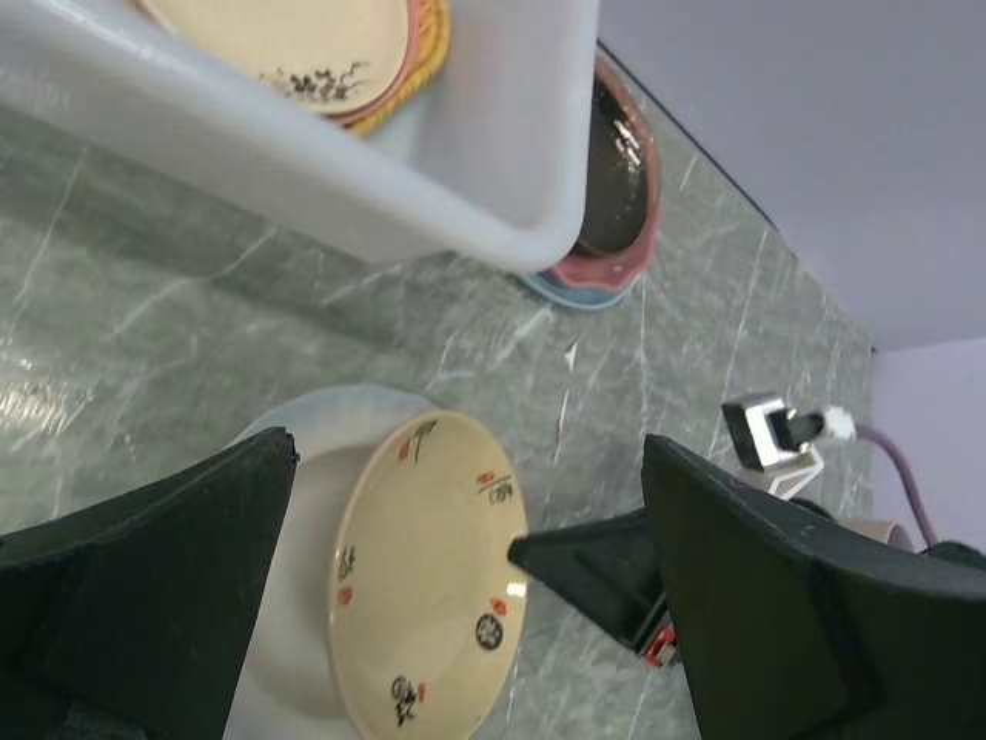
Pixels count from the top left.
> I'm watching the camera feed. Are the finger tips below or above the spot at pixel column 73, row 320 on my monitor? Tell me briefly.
In the camera image, the finger tips are below the spot at pixel column 73, row 320.
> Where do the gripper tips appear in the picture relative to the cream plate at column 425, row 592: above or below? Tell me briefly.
The gripper tips appear above the cream plate at column 425, row 592 in the picture.
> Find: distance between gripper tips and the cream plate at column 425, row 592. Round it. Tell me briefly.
The cream plate at column 425, row 592 is 8 inches away.
